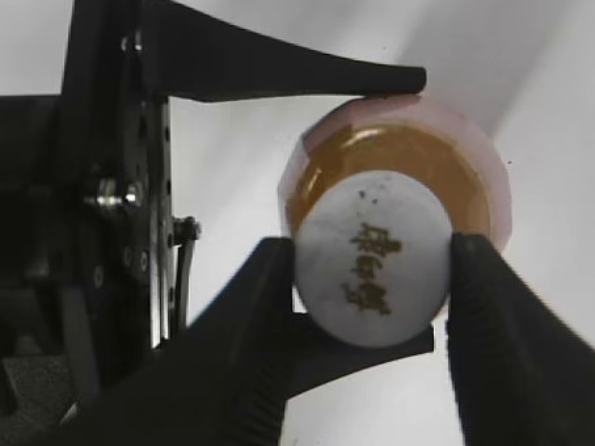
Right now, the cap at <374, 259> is 0.9 centimeters from the gripper tips.
